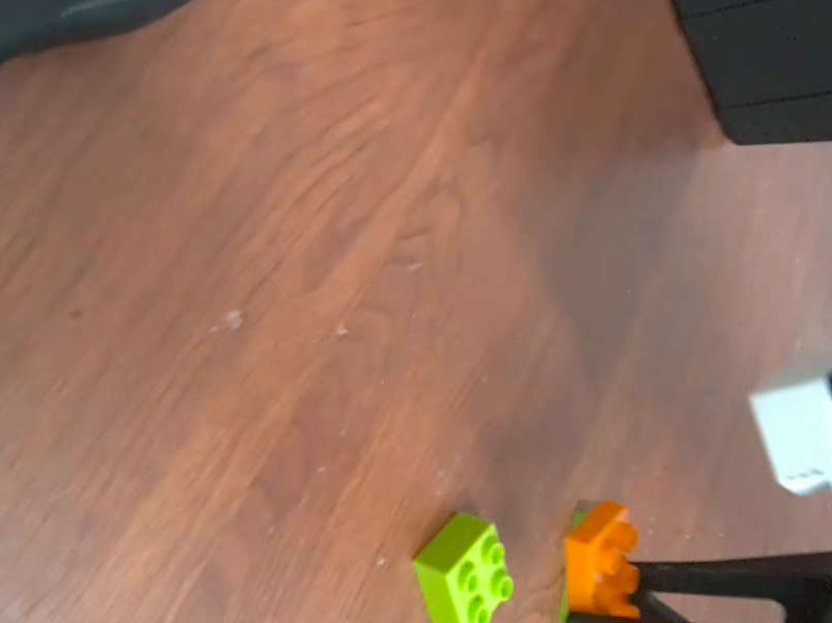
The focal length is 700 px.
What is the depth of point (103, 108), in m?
0.196
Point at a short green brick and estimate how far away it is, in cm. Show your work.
Position in the image: (459, 567)
Opposite edges: (429, 614), (499, 540)
Apparent span = √((499 - 429)² + (614 - 540)²) = 102 px
True span ≈ 4.0 cm
Distance from the camera = focal length · true span / apparent span = 700 · 4.0 / 102 = 27.5 cm
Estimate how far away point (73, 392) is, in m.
0.193
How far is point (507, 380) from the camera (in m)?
0.319
